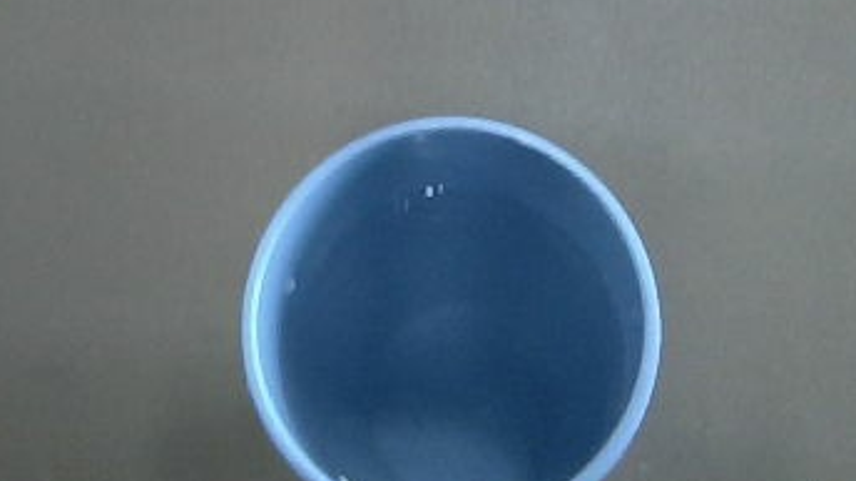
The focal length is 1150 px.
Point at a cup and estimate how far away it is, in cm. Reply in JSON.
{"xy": [454, 310], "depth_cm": 29.9}
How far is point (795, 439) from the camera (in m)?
0.294
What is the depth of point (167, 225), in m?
0.345
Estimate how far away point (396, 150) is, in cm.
23.7
